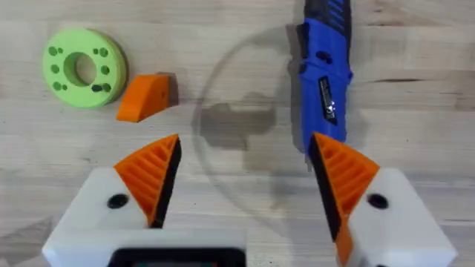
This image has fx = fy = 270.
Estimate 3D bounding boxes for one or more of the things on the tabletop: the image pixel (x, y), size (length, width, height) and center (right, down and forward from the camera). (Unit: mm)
1. orange plastic block: [146, 96]; [40, 25, 87]; [-91, -41, 282] mm
2. green plastic ring: [61, 54]; [89, 83, 24]; [-171, -73, 311] mm

